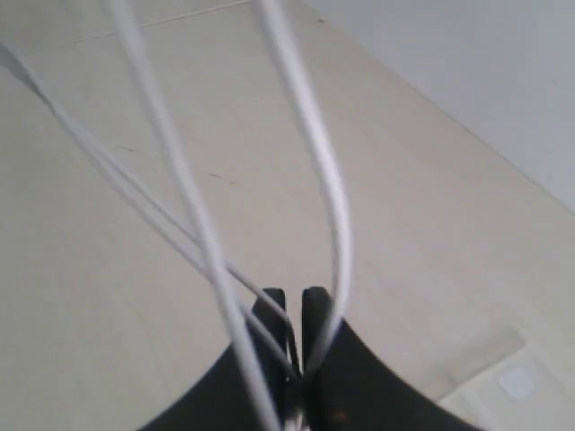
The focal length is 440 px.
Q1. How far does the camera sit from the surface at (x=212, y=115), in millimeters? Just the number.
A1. 630

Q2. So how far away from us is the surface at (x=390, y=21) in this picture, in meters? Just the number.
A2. 0.706

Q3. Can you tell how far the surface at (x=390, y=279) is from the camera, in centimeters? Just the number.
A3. 48.5

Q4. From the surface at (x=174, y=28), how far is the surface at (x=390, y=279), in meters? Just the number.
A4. 0.562

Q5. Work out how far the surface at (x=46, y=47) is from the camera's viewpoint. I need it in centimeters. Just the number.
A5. 69.2

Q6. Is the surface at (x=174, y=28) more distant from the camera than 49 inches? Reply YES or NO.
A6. NO

